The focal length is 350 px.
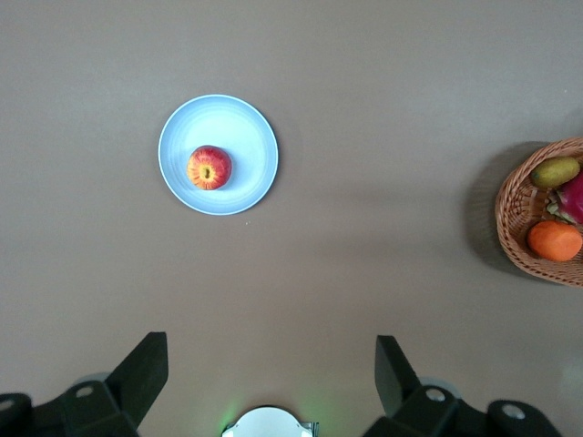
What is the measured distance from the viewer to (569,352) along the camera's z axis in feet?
2.387

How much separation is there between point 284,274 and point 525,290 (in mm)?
478

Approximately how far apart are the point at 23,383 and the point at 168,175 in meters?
0.521

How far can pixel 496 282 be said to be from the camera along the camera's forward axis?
68.7 centimetres

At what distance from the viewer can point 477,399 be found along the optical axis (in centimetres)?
74.1

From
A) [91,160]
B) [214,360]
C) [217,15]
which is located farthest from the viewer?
[214,360]

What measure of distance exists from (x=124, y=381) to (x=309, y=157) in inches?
21.13

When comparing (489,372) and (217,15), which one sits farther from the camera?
(489,372)

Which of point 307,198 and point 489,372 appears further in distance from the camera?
point 489,372

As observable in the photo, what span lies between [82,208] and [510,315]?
2.758 ft

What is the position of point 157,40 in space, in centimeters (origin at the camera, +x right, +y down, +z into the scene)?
(-22.2, -29.4, 56.6)

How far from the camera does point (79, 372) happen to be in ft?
2.265

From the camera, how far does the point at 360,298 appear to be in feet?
2.232

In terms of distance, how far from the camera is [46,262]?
63.8 cm

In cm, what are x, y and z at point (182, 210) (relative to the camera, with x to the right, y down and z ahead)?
(-19.9, -2.1, 62.9)

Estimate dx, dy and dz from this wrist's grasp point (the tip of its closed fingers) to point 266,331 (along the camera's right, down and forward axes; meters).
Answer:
(-0.044, 0.151, 0.523)

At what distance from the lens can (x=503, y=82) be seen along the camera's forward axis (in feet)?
1.987

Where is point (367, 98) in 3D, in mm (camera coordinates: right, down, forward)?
(125, -211, 601)

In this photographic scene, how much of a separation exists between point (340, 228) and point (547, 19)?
49.1 centimetres

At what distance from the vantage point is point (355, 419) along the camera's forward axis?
740 millimetres

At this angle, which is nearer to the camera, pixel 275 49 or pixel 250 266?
pixel 275 49

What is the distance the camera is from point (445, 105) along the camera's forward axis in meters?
0.610

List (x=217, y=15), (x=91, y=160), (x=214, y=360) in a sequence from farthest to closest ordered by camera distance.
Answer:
(x=214, y=360), (x=91, y=160), (x=217, y=15)

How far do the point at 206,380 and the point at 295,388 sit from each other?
181mm

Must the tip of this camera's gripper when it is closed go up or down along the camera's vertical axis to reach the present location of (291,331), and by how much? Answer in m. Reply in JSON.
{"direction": "down", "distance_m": 0.152}

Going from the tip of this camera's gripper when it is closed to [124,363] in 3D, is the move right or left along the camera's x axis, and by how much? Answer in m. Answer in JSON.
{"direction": "left", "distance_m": 0.049}

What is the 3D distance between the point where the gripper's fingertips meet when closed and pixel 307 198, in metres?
0.482
